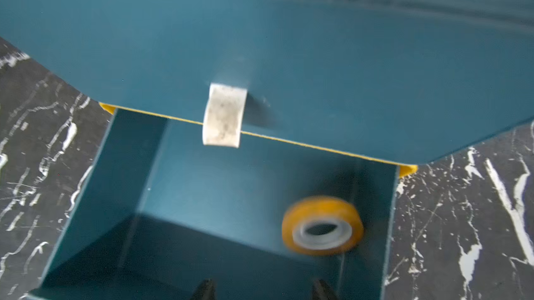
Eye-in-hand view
Q1. Set the gripper width for the roll: how wide is it? Report lengths in centimeters.
A1. Around 5.6 cm

Q2. How far off is the roll from whoever took this picture? Report lengths in centimeters.
A2. Around 15.6 cm

